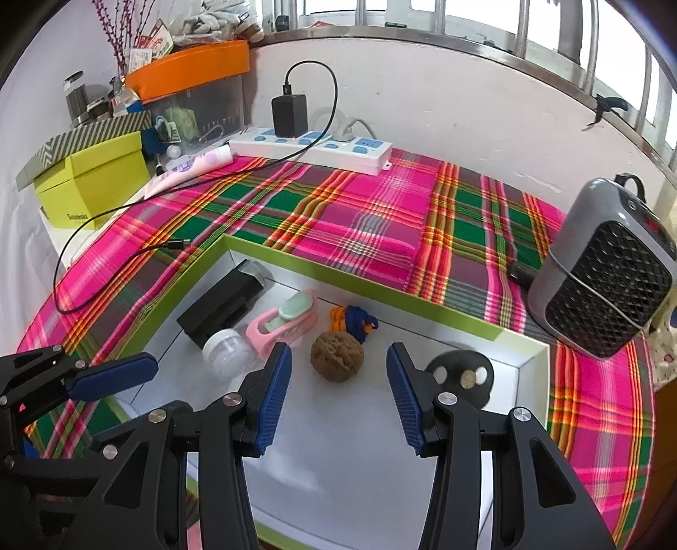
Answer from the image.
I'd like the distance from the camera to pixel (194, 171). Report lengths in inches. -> 12.1 in.
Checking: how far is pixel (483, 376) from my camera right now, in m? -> 0.125 m.
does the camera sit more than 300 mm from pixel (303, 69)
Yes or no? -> Yes.
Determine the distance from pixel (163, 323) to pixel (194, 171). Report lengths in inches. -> 10.4 in.
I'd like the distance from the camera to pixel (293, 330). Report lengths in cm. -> 15.6 cm.
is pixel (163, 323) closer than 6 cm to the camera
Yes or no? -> No.
